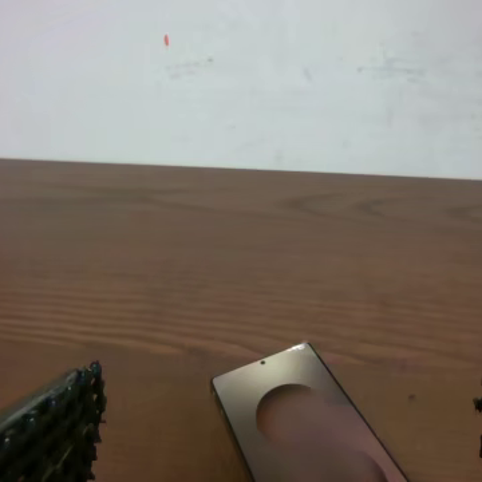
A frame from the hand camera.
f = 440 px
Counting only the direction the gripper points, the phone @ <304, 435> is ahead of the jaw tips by 4.3 in.
